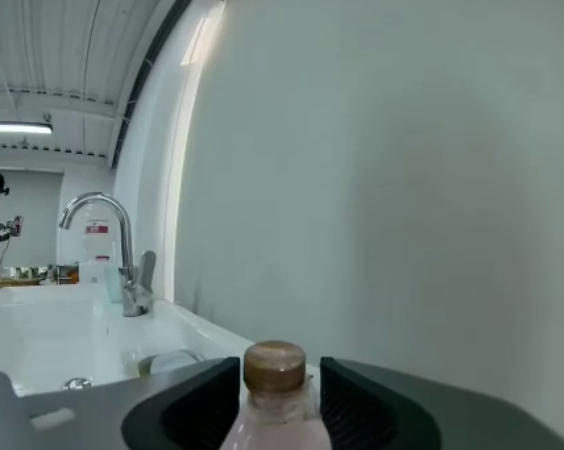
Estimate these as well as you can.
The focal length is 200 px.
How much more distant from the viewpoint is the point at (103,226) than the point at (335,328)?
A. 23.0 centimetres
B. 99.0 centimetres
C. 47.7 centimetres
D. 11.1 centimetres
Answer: B. 99.0 centimetres
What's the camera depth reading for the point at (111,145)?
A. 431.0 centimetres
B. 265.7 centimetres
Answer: B. 265.7 centimetres
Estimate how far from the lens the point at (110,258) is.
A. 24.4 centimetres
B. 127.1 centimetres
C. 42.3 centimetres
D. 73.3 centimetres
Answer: B. 127.1 centimetres
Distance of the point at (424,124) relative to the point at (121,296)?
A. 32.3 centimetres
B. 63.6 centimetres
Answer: B. 63.6 centimetres
